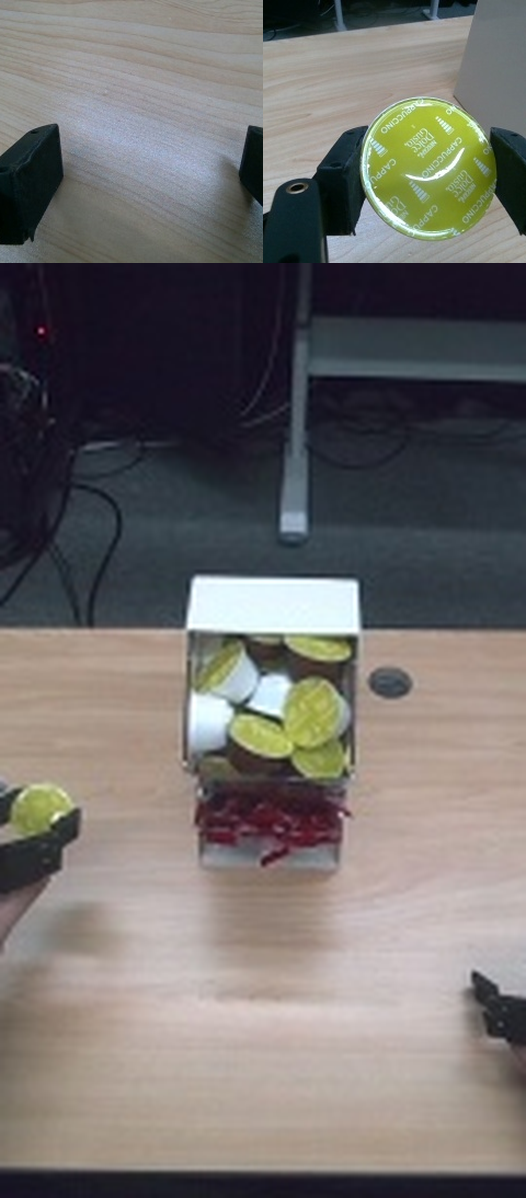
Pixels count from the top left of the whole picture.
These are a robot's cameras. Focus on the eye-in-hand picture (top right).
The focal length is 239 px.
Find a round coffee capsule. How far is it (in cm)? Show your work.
Pixel: (428, 168)
Opposite edges: (428, 97), (428, 239)
Size in pixels = 239 - 97 = 142 px
Physical size ~ 4.5 cm
Distance = focal length * physical size / size in pixels = 239 * 4.5 / 142 = 7.6 cm
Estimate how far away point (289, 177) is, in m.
0.212
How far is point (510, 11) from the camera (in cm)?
18.9
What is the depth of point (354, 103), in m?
0.281
